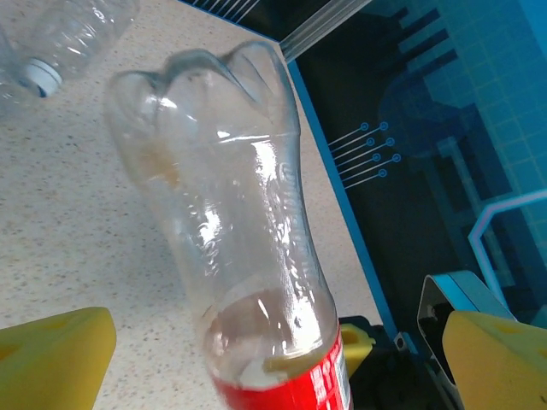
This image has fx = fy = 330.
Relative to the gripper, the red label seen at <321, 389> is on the right.
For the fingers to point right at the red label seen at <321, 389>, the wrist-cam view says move down.
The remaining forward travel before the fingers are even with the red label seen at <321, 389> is two centimetres.
